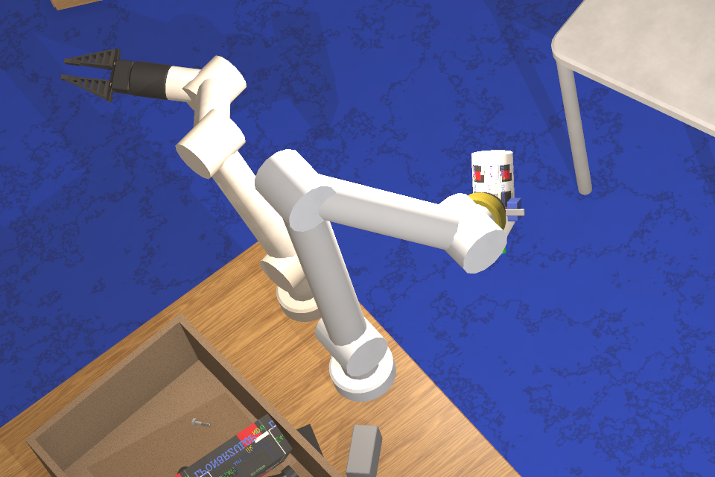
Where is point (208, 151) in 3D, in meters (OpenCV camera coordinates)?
(-0.214, -0.125, 2.795)

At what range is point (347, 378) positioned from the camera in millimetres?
2930

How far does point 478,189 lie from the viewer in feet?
9.380

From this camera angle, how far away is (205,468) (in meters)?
2.761

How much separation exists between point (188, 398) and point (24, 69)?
1599 millimetres

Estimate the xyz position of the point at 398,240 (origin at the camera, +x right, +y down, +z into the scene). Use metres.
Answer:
(0.084, 0.004, 3.937)

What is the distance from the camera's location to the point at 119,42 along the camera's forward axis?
4.377m

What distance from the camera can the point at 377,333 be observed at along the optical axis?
285.3 cm

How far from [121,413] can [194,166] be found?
421 mm

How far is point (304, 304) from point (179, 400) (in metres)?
0.244

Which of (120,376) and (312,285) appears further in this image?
(120,376)

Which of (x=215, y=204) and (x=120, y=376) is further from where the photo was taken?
(x=215, y=204)

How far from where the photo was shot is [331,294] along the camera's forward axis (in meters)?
2.722

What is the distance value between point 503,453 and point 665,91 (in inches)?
29.18

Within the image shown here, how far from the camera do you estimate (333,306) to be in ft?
9.023

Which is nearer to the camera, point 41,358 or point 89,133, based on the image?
point 41,358

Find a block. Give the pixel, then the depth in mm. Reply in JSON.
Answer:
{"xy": [364, 452], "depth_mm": 2847}

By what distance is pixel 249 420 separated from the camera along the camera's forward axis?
2960 mm
